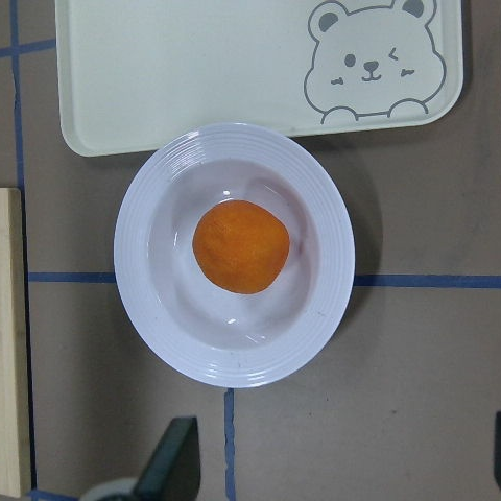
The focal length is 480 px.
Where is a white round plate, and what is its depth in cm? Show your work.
Position in the image: (228, 339)
Opposite edges: (233, 123), (233, 386)
Size in pixels = 386 - 123 = 263 px
True size ≈ 22.2 cm
Depth = focal length · true size / size in pixels = 480 · 22.2 / 263 = 40.5 cm
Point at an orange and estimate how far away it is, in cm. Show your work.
Position in the image: (239, 240)
Opposite edges: (201, 220), (279, 272)
Size in pixels = √((279 - 201)² + (272 - 220)²) = 94 px
True size ≈ 7.4 cm
Depth = focal length · true size / size in pixels = 480 · 7.4 / 94 = 37.8 cm
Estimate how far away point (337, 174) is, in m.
0.41
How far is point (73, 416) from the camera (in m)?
0.50
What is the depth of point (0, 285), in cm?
50.7
